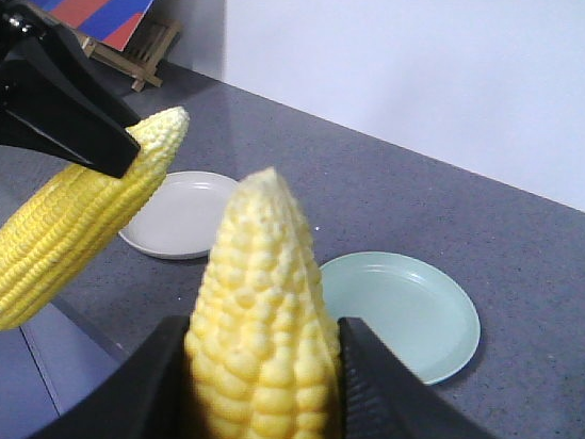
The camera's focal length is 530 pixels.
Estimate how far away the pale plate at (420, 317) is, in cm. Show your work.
Physical size ≈ 20.0 cm
Opposite edges: (336, 258), (472, 354)
Apparent size = √((472 − 336)² + (354 − 258)²) = 166 px
Depth = focal length × physical size ÷ apparent size = 530 × 20.0 ÷ 166 = 63.9 cm
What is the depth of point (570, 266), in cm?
72.2
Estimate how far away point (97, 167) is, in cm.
28.5
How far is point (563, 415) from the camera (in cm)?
55.0
